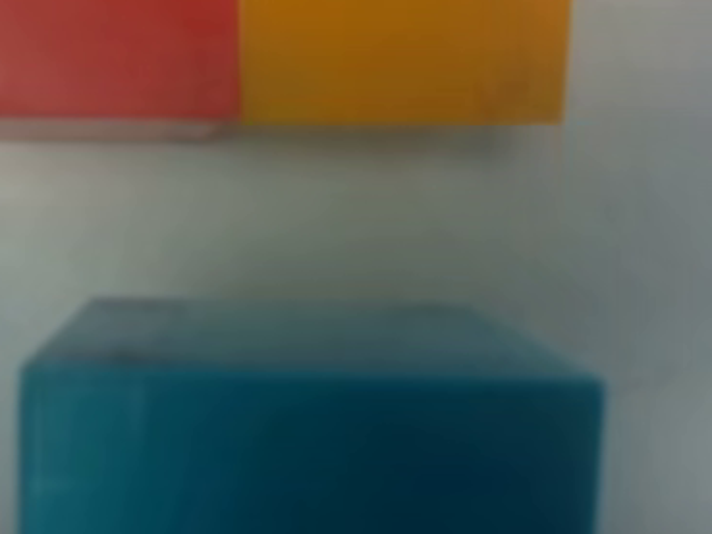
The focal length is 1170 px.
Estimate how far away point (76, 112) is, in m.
0.14
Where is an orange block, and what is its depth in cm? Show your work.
Location: (404, 2)
Edges: (242, 1), (570, 1)
Span in pixels = 570 - 242 = 328 px
True span ≈ 3.9 cm
Distance from the camera = focal length · true span / span in pixels = 1170 · 3.9 / 328 = 13.9 cm
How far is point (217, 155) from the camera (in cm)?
17.9
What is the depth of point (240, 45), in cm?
13.9
